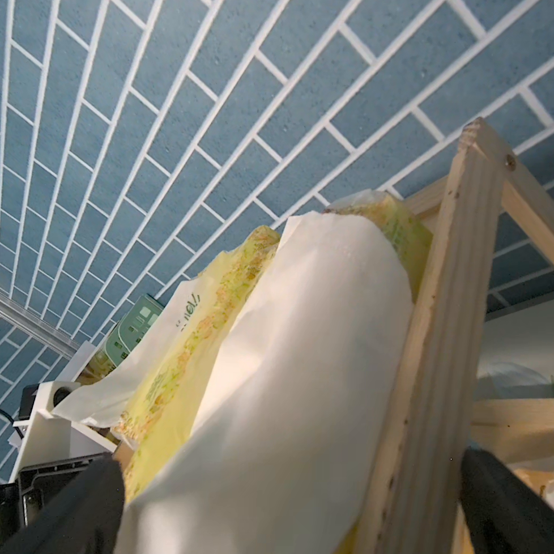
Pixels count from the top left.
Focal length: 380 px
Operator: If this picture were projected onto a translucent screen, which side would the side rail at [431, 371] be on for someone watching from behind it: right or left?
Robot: Left
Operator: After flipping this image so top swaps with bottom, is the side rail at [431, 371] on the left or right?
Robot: Right
